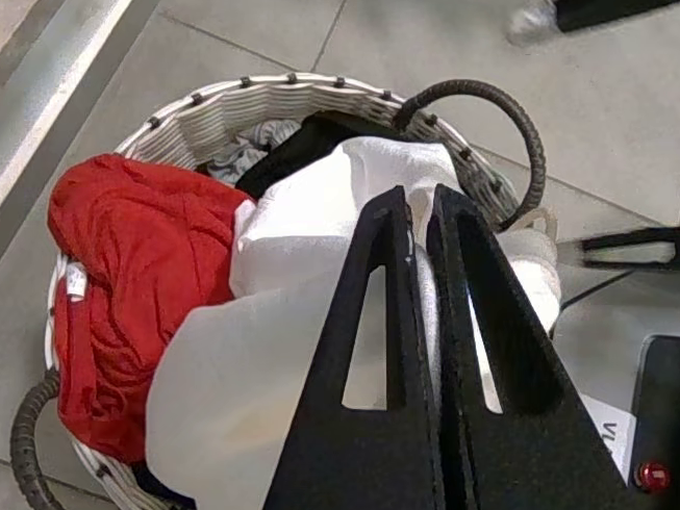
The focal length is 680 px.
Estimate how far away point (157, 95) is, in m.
0.90
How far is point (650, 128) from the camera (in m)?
1.09
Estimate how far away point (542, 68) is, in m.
1.08
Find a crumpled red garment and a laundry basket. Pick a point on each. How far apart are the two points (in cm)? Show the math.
Crumpled red garment: at (132, 292), depth ≈ 43.7 cm
Laundry basket: at (233, 109), depth ≈ 56.8 cm
Offset across the image ≈ 14.9 cm
Depth offset = 56.8 - 43.7 = 13.1 cm
Total distance = √(offset across the image² + depth offset²) = √(14.9² + 13.1²) = 19.8 cm
